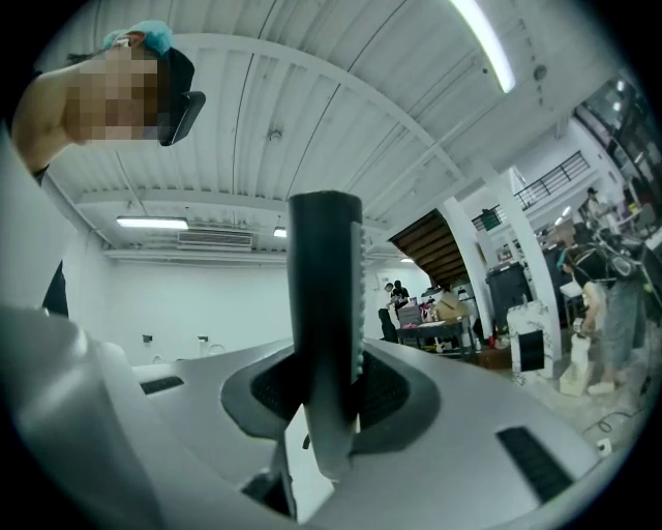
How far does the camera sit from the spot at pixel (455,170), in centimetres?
Looks like 157.9 cm.

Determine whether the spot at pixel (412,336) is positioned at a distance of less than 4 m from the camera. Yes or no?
Yes

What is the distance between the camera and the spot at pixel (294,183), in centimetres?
Around 179.2 cm.

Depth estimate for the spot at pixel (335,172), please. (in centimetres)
I'd estimate 173.1 cm.

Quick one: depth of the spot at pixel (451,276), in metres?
Its depth is about 3.407 m.

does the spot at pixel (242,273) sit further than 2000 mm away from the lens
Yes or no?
Yes

